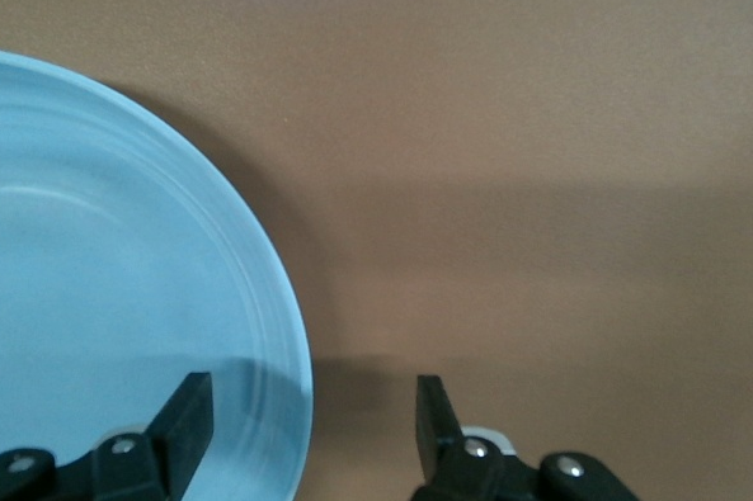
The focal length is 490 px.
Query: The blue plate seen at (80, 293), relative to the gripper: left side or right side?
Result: Left!
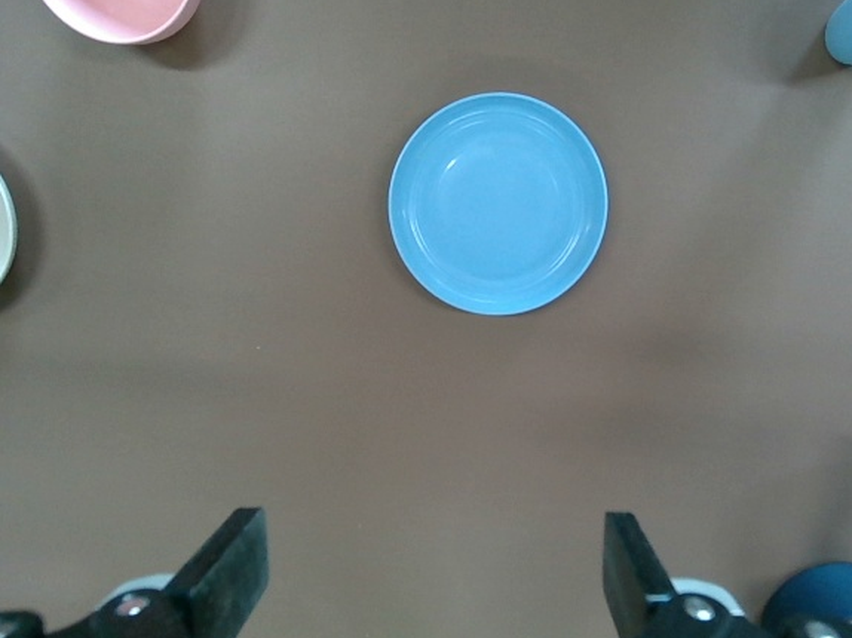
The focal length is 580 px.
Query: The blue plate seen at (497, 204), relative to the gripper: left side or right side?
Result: Right!
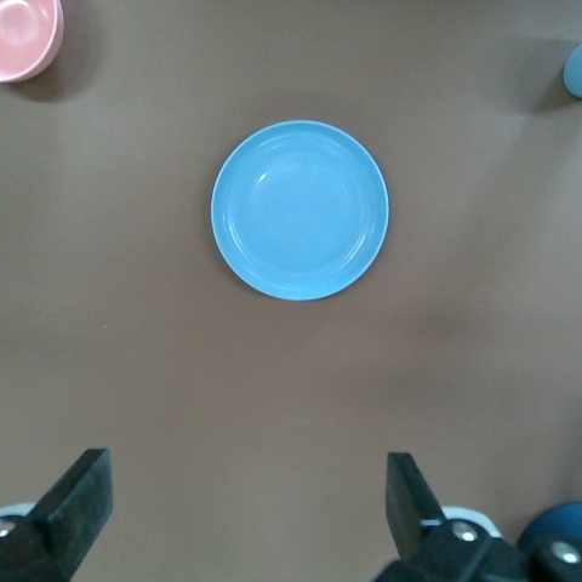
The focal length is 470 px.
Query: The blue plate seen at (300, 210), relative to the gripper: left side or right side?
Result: Right!
